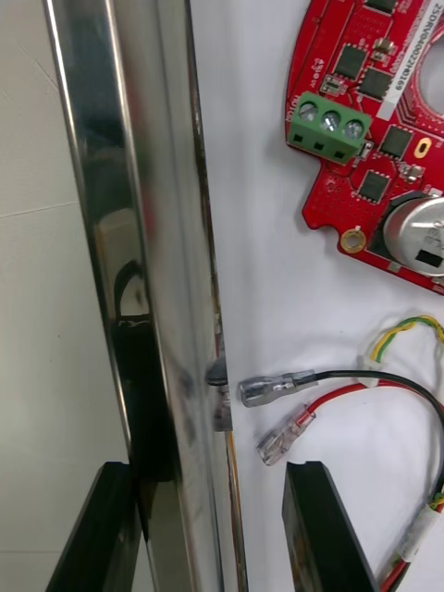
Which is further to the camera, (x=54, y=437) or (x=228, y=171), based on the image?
(x=54, y=437)

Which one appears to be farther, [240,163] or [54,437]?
[54,437]

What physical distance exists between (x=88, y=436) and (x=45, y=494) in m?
0.033

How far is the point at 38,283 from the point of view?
0.351 ft

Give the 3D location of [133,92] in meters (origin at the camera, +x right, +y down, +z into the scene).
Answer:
(-0.014, -0.037, 0.065)

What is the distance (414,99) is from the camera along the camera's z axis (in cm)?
8.1

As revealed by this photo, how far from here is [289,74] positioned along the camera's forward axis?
8.4cm

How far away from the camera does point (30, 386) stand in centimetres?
11.8

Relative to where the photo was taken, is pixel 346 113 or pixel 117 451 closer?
pixel 346 113

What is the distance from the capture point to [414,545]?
12.6cm

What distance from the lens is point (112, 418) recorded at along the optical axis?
0.120 metres

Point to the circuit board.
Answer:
[371,139]

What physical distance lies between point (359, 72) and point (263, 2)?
0.027 metres

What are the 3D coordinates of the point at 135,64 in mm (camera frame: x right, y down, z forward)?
(-14, -42, 65)

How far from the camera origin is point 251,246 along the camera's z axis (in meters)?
0.099

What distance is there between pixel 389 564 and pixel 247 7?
178 mm

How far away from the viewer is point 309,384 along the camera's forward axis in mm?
106
